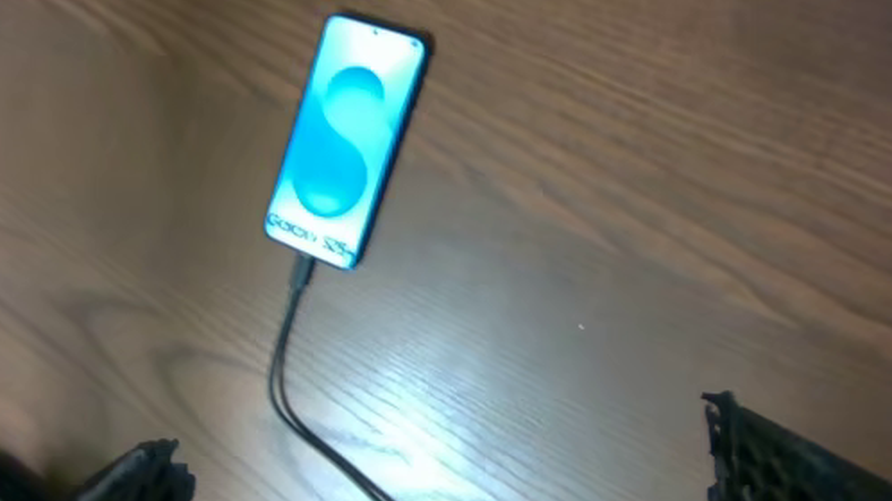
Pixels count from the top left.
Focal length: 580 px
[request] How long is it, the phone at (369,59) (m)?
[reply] 0.155 metres
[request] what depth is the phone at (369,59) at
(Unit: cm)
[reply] 36.8 centimetres
